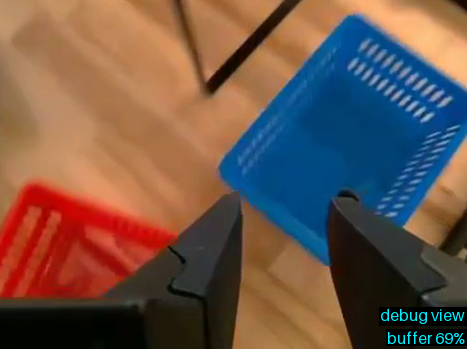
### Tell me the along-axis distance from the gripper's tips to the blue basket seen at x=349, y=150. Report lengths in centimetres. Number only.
21.4

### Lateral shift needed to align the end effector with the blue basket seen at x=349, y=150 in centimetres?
right 7.1

